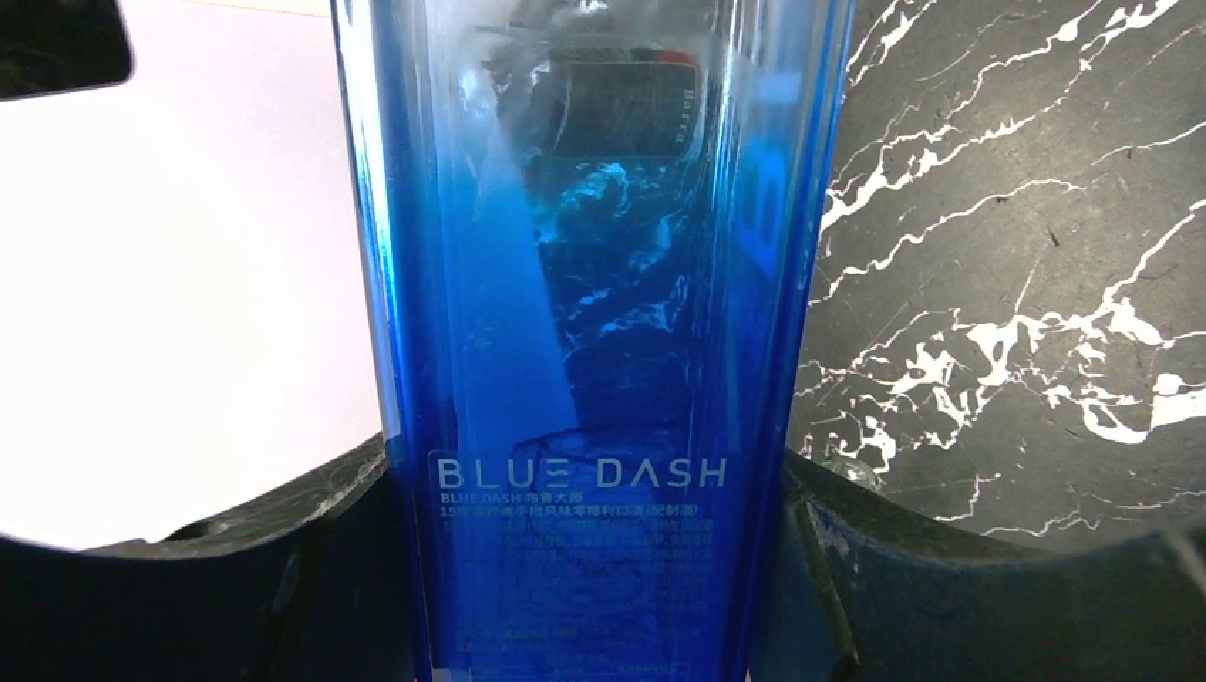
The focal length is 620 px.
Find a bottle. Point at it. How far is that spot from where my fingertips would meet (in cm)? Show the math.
Where the fingertips would meet: at (581, 420), depth ~ 14.9 cm
Bottle: at (592, 135), depth ~ 7.4 cm
Forward = object depth - fingertip depth = 7.4 - 14.9 = -7.5 cm
Right of the fingertips ~ 0.2 cm
Down from the fingertips ~ -4.3 cm
Distance = sqrt(forward**2 + right**2 + down**2) = sqrt((-7.5)**2 + 0.2**2 + (-4.3)**2) = 8.6 cm
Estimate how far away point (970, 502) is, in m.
0.286
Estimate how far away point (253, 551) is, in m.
0.066
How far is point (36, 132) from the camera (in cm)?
58.8
